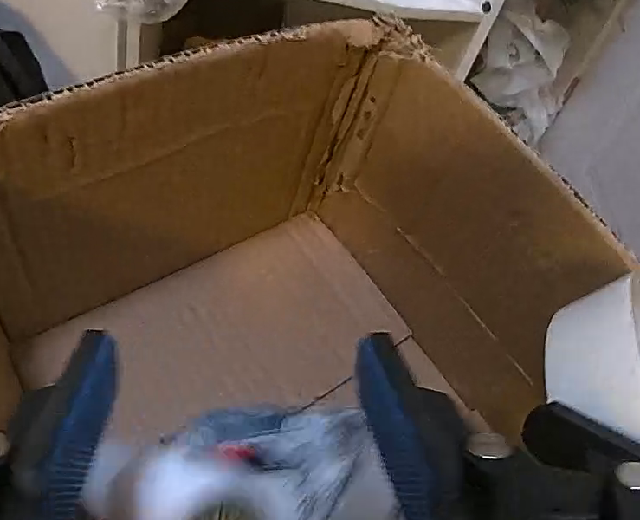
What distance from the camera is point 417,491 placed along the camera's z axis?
8.1 centimetres

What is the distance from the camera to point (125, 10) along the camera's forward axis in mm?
538

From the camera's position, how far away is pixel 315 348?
29.8 centimetres

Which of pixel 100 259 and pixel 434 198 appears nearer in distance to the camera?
pixel 100 259

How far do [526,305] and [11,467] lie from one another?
233mm

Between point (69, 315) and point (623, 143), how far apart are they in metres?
0.908

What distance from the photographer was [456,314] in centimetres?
28.7

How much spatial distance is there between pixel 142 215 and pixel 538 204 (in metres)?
0.177

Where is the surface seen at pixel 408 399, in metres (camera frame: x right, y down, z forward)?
(0.017, 0.025, 0.095)

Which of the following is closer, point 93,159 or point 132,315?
point 93,159

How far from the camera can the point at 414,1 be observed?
638 mm

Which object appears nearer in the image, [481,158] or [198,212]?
[481,158]

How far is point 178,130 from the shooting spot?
206mm

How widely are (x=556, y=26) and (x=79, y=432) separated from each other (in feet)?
3.378

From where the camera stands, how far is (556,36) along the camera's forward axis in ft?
2.842

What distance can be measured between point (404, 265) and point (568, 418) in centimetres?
18.6

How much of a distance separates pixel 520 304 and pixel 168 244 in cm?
18.0

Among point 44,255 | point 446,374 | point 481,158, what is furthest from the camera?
point 446,374

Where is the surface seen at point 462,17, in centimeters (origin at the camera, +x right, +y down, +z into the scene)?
(21.0, -32.8, 67.3)

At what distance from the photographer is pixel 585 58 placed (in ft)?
2.938

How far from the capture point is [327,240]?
0.338m

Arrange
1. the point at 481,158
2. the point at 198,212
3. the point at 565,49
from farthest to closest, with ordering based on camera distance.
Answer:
the point at 565,49 → the point at 198,212 → the point at 481,158

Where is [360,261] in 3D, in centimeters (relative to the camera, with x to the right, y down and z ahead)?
(2.5, 0.1, 33.2)
